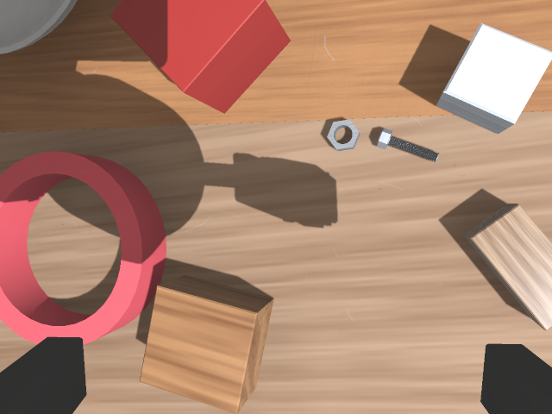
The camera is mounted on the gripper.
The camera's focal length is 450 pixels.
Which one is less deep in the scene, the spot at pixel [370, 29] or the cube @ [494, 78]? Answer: cube @ [494, 78]
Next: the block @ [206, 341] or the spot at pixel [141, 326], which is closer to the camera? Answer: block @ [206, 341]
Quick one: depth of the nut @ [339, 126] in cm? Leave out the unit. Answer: 20.8
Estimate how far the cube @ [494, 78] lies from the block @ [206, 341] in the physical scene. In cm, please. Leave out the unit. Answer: 15.8
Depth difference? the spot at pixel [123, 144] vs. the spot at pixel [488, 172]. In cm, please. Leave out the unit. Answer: 4.3
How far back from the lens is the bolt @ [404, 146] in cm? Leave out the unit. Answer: 20.2
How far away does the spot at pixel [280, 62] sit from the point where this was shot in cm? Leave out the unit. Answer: 22.1
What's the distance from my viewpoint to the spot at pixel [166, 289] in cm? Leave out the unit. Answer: 20.4
